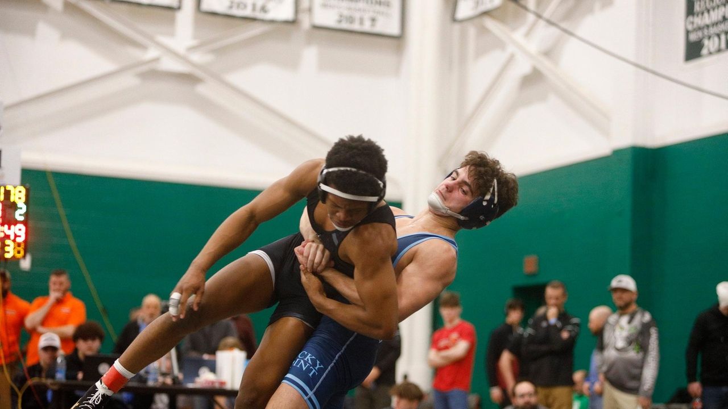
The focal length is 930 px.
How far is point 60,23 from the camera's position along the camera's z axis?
11.9 m

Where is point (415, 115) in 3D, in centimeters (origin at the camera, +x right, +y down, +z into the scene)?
(74, -128, 1328)

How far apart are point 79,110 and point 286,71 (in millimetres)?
2858

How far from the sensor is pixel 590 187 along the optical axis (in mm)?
10633

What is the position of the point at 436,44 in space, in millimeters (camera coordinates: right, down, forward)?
(1021, -2263, 13078)

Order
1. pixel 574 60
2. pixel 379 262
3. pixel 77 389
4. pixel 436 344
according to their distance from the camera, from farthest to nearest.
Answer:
pixel 574 60 > pixel 436 344 > pixel 77 389 > pixel 379 262

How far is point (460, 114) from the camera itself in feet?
44.0

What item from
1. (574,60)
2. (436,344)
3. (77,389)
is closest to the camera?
(77,389)

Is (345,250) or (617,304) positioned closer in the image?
(345,250)

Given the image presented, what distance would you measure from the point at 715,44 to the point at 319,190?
6982 millimetres

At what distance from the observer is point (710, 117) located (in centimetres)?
938

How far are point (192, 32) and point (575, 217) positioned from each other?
5.68 meters

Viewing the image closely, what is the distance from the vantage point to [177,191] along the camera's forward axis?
40.1 ft

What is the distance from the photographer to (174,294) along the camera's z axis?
3.74 m

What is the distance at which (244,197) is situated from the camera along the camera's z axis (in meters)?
12.5

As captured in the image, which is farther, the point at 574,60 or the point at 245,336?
the point at 574,60

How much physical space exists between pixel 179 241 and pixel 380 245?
879cm

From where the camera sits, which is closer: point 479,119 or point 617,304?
point 617,304

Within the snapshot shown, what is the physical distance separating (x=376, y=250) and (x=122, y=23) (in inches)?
368

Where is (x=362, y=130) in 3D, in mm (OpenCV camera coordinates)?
(-20, -1048, 13211)

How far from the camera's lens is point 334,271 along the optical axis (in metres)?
3.94

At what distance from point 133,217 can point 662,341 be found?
6598 millimetres

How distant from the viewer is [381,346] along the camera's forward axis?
9.05 m
